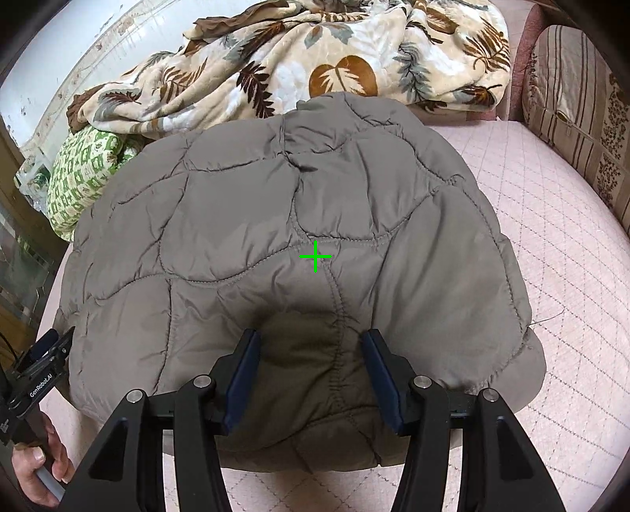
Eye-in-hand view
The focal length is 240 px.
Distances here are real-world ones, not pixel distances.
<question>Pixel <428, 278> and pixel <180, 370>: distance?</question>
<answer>Roughly 0.131 m.</answer>
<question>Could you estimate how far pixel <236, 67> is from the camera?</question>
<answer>Roughly 0.295 m.</answer>
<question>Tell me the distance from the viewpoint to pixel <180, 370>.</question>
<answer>Roughly 0.102 m.</answer>
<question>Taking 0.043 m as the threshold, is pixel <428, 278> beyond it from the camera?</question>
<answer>Yes.</answer>
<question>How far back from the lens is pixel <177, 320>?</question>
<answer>Roughly 0.116 m.</answer>
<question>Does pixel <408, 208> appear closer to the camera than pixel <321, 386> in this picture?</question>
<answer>No.</answer>
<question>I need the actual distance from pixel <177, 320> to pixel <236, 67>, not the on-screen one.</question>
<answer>Roughly 0.423 m.</answer>
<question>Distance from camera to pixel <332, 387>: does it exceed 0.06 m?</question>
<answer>Yes.</answer>
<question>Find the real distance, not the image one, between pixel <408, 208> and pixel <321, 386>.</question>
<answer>Roughly 0.106 m.</answer>
